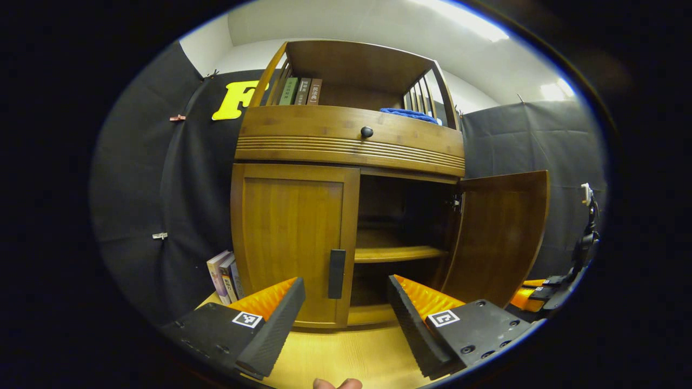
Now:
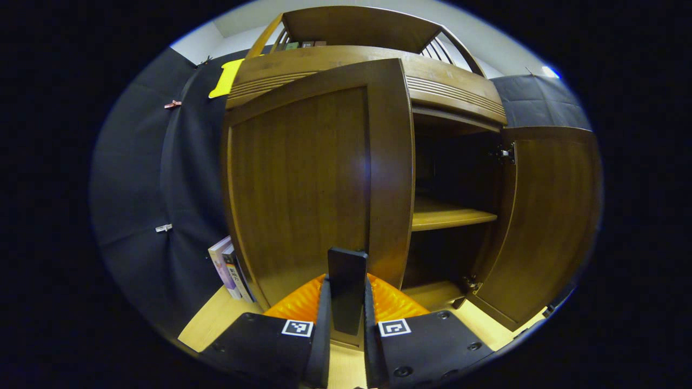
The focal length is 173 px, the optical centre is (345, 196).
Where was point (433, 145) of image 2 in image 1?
[405, 186]
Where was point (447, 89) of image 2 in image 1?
[410, 151]
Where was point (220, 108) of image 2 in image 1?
[222, 132]
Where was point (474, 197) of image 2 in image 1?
[431, 235]
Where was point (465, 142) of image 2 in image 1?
[429, 188]
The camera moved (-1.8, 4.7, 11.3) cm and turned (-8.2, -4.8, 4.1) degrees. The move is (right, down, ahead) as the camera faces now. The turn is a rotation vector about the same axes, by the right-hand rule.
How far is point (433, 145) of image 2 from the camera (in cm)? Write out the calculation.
In image 1: (405, 186)
Lens distortion: too large to triangulate
Depth by eye ≈ 56.5 cm
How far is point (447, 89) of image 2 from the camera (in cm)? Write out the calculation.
In image 1: (410, 151)
Lens distortion: too large to triangulate
Depth by eye ≈ 21.5 cm
